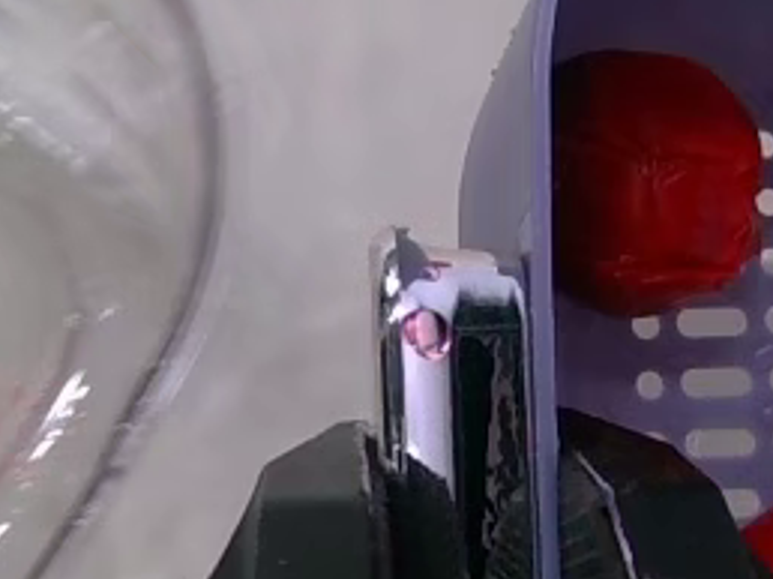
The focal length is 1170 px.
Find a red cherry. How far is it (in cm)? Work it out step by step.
Location: (654, 145)
Edges: (657, 55), (657, 310)
Size in the image = 310 - 55 = 255 px
True size ≈ 2.8 cm
Distance = focal length * true size / size in the image = 1170 * 2.8 / 255 = 12.8 cm
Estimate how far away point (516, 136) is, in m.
0.089
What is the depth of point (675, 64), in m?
0.130
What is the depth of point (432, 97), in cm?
19.8
